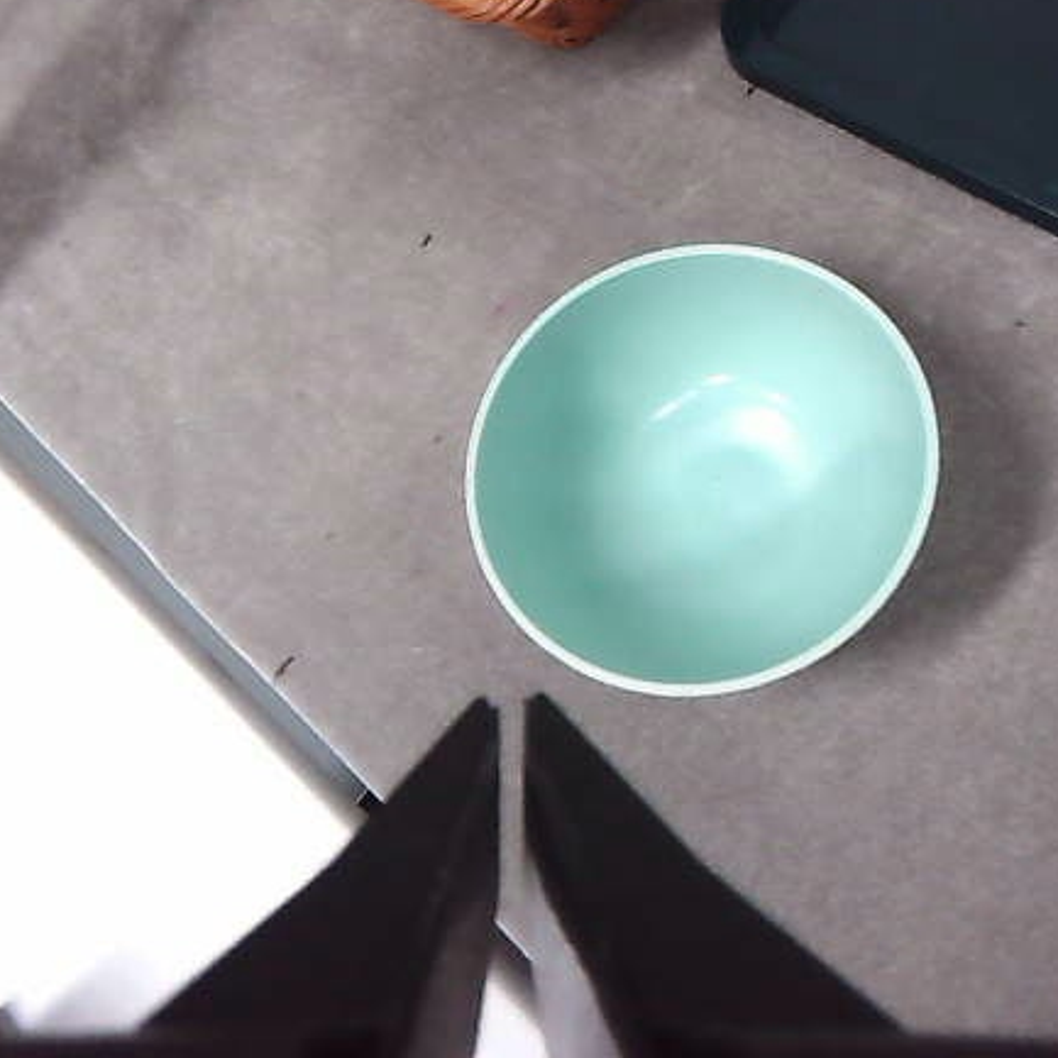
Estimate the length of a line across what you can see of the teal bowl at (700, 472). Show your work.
Real size ≈ 12.3 cm
Edges: (467, 470), (937, 470)
Size in the image = 937 - 467 = 470 px
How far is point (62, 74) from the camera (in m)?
0.500
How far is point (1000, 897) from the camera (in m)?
0.273
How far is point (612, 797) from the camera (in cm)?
9.6
